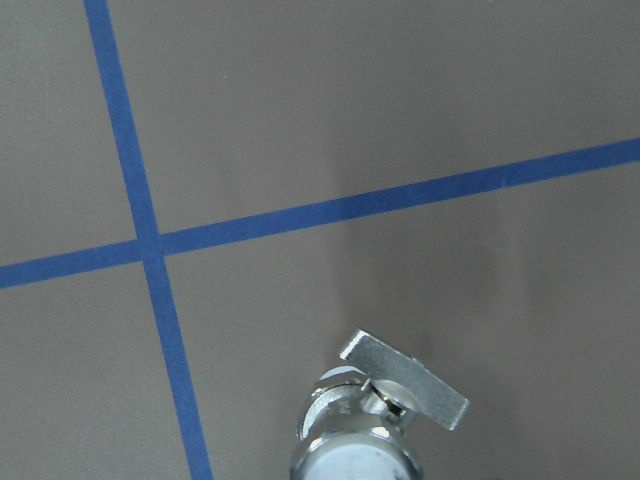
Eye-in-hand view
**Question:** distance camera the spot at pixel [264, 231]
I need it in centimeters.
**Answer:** about 21.0 centimeters

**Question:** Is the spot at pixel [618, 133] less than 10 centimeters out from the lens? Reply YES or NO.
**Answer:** NO

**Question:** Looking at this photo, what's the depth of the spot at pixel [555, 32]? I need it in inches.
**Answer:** about 8.0 inches

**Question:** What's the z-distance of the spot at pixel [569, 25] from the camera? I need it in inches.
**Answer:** about 7.9 inches

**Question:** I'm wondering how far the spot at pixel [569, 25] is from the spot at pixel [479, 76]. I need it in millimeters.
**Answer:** about 45 millimeters

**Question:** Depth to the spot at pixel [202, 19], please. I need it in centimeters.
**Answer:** about 20.4 centimeters

